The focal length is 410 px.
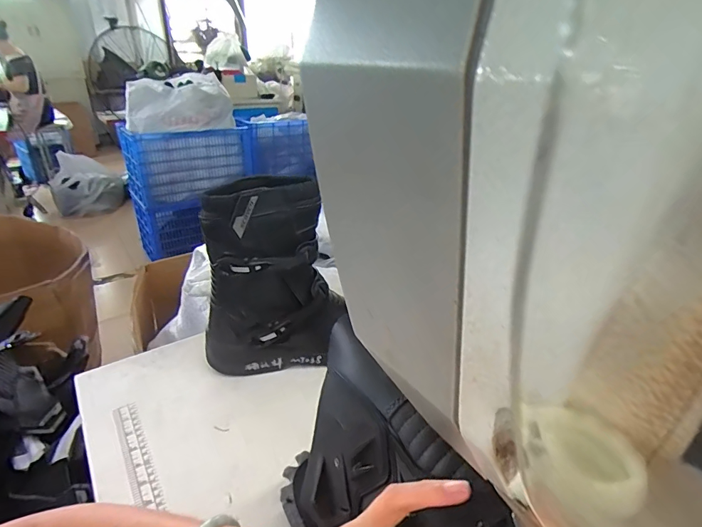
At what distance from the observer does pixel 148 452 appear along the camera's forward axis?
0.478m

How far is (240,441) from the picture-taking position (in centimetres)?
49.4

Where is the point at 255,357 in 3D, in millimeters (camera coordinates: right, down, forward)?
(-134, 132, 584)

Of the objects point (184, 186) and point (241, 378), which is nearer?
point (241, 378)

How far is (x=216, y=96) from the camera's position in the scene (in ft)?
8.002

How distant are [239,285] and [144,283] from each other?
3.113 feet

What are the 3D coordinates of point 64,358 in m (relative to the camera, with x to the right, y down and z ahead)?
(-0.593, 0.197, 0.857)

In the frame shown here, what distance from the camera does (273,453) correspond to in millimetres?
471

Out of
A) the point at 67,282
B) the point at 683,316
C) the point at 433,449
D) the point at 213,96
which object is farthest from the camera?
the point at 213,96

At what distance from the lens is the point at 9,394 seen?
2.319ft

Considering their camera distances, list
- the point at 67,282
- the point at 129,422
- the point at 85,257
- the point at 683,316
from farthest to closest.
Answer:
the point at 85,257 → the point at 67,282 → the point at 129,422 → the point at 683,316

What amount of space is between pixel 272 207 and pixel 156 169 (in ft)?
7.868

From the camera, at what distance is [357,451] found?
275 millimetres

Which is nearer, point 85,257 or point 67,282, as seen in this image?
point 67,282

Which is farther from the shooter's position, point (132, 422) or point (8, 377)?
point (8, 377)

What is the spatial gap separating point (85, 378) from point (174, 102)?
219.3 centimetres

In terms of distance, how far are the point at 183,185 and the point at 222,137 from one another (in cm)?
41.1

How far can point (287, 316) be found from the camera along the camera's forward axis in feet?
1.852

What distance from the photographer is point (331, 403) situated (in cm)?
31.6

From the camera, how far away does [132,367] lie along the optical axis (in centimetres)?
61.0

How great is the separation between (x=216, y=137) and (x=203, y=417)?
243.8 centimetres

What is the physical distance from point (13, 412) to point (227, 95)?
2.260 metres

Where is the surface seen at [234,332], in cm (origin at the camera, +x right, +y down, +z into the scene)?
(-16.0, 9.4, 56.9)
